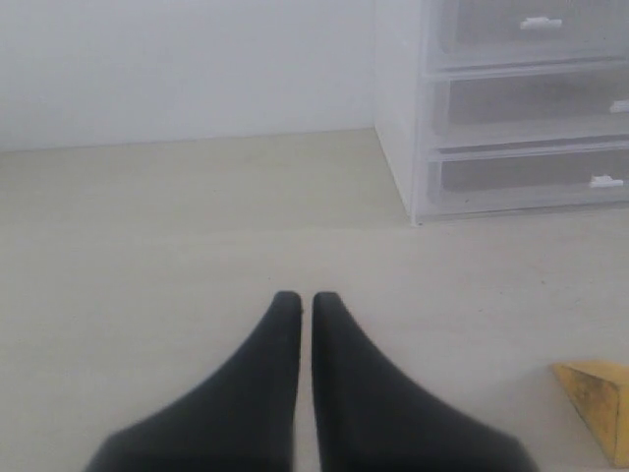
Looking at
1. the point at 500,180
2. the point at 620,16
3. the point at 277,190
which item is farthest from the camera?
the point at 277,190

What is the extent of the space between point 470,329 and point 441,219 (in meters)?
0.146

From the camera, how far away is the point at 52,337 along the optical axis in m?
0.386

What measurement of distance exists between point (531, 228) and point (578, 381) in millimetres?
184

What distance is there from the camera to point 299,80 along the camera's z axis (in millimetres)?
643

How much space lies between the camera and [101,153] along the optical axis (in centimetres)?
67.1

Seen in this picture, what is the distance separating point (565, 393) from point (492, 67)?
0.262 m

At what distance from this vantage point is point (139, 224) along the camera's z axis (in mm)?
515

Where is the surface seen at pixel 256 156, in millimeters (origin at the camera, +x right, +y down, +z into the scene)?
(-74, -75, 633)

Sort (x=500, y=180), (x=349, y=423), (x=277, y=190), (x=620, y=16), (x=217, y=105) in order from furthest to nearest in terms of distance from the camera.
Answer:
1. (x=217, y=105)
2. (x=277, y=190)
3. (x=500, y=180)
4. (x=620, y=16)
5. (x=349, y=423)

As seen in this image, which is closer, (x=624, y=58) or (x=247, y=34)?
(x=624, y=58)

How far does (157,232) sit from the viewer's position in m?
0.500

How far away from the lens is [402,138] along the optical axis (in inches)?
19.61

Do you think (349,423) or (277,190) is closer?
(349,423)

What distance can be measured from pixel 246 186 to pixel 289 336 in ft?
1.591

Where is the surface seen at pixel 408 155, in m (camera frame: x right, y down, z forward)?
(0.094, -0.058, 0.477)

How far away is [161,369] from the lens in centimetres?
35.3

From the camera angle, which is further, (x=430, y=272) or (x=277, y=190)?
(x=277, y=190)

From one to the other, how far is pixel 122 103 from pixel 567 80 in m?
0.528

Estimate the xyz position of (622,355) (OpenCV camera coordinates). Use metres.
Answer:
(0.214, 0.098, 0.338)

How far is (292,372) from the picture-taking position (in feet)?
0.268

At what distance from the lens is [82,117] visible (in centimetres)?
66.1

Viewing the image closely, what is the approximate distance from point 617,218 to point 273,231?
13.14 inches
